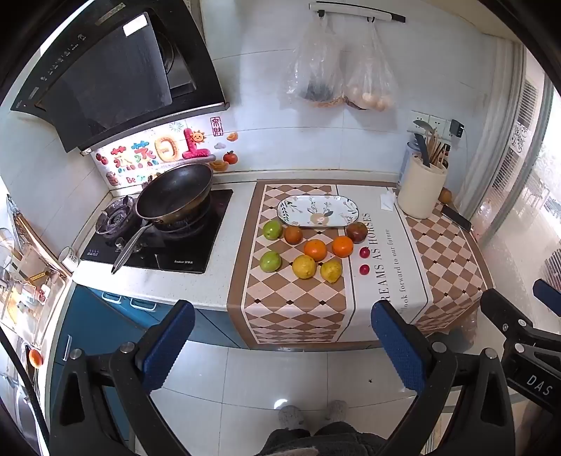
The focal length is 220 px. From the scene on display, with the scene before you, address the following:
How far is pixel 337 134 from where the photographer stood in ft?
2.380

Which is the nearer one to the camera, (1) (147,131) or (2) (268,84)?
(2) (268,84)

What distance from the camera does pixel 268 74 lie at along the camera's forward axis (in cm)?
56.4

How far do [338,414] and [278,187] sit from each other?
115.6 cm

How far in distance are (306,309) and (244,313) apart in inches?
6.44

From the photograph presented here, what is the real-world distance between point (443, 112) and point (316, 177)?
24.88 inches

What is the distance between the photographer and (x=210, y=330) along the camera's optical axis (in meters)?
0.775

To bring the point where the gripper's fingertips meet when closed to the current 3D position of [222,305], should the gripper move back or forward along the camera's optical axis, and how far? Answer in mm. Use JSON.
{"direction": "forward", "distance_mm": 408}

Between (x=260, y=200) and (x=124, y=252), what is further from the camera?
(x=260, y=200)

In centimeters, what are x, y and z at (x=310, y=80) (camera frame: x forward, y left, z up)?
(48.0, -7.9, 44.1)

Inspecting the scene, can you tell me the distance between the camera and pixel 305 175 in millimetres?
868

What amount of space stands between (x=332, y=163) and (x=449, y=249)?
0.570 meters

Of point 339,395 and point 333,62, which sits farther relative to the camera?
point 339,395

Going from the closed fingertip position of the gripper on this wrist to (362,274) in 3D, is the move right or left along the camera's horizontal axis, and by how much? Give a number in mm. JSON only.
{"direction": "right", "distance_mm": 225}

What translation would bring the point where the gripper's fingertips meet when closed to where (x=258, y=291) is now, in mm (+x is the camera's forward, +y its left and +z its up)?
(429, 64, -107)

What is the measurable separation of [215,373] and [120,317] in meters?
0.654

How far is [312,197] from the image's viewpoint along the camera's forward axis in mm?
766

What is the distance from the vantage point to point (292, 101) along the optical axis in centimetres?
63.9

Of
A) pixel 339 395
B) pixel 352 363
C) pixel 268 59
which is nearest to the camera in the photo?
pixel 268 59

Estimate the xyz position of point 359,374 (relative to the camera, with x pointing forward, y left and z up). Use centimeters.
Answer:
(100.3, -44.7, -78.6)

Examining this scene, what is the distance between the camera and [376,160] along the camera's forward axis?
0.789 meters

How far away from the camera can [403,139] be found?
27.29 inches

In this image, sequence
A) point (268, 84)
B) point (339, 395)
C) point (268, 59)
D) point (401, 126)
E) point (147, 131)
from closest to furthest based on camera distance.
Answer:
point (268, 59)
point (268, 84)
point (401, 126)
point (147, 131)
point (339, 395)

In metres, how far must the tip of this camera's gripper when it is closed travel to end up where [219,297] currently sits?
0.472

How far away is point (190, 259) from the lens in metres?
0.639

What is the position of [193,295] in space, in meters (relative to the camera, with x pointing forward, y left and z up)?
(0.558, 0.250, -0.162)

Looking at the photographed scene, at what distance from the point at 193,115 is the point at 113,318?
1.103 metres
